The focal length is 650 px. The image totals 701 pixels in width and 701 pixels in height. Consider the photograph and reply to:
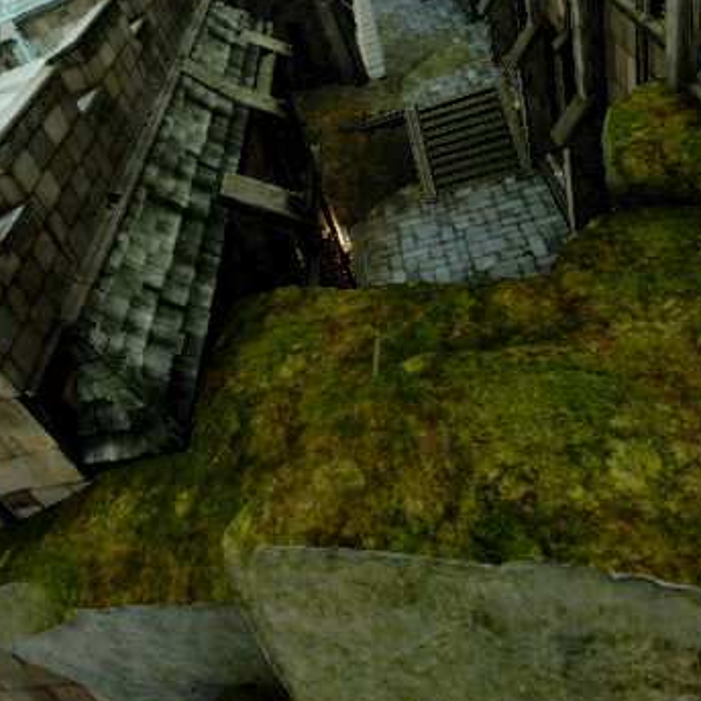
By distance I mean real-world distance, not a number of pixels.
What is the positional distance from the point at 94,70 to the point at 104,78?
0.31 m

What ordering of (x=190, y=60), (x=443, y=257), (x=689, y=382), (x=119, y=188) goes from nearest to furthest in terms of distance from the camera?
(x=689, y=382), (x=119, y=188), (x=190, y=60), (x=443, y=257)

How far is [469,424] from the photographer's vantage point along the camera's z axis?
5.05 meters

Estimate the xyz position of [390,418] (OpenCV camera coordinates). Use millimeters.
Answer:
(263, 515, 5281)

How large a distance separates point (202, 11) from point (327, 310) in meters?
12.1

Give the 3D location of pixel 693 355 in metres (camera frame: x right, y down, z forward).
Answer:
(2.41, 0.01, 5.22)

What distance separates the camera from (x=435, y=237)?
25.8m

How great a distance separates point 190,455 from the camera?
749 centimetres

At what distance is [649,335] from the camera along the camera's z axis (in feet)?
17.5

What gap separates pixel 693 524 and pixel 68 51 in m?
10.1

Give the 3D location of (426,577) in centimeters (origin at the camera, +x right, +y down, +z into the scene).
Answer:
(45, 148, 458)

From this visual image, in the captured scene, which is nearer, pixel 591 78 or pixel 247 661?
pixel 247 661

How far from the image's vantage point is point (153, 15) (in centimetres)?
1315

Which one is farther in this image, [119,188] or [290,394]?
[119,188]

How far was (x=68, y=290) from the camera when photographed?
26.0 ft

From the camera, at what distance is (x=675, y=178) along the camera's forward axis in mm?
11368

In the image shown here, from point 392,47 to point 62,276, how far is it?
3176 centimetres

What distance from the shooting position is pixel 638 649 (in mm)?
4239

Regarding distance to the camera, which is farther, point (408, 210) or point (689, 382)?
point (408, 210)

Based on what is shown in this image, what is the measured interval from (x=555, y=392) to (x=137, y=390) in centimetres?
477

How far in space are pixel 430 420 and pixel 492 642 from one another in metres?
1.50

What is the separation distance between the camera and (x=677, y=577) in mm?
4068

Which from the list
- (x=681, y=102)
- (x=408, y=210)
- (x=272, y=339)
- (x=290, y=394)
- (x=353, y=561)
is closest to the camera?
(x=353, y=561)
